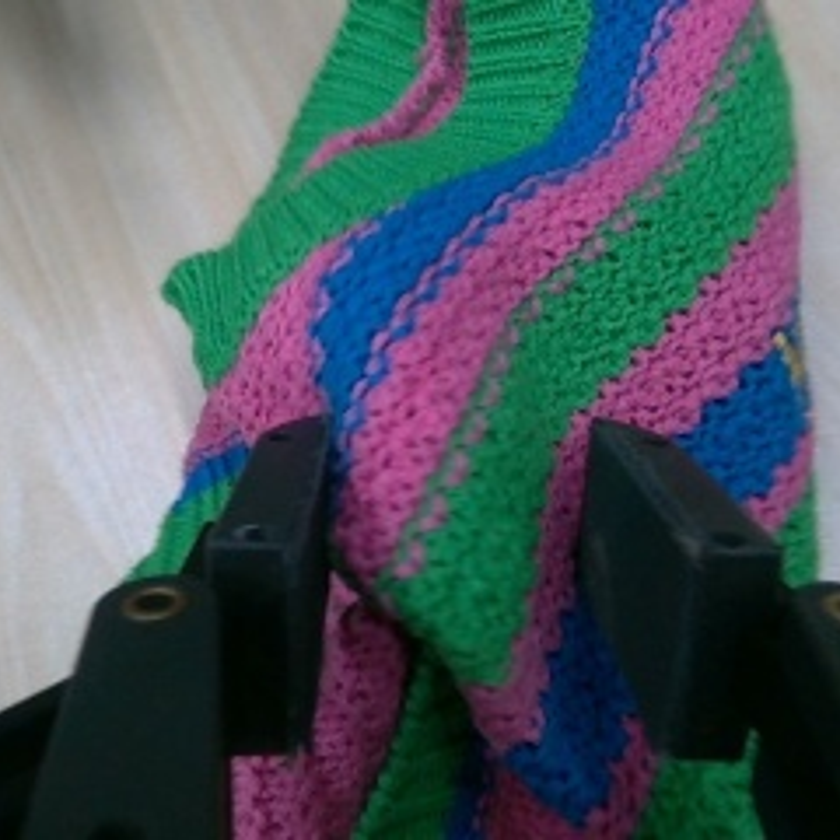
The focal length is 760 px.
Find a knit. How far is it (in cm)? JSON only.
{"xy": [502, 271], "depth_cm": 10.8}
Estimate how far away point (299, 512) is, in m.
0.074
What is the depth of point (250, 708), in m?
0.072
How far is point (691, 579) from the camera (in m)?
0.068
